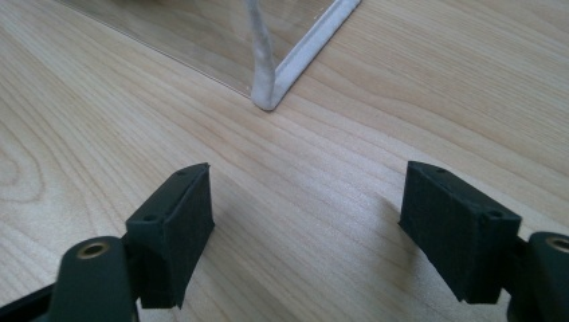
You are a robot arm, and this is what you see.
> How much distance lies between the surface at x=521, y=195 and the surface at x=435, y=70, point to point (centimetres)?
6.9 centimetres
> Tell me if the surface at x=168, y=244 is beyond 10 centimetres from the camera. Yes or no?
no
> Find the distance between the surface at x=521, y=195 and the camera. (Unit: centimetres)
11.2 centimetres
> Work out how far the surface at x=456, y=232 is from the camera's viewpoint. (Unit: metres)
0.068 metres
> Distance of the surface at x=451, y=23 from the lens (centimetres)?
16.3 centimetres
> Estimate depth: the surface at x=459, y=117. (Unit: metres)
0.131 metres
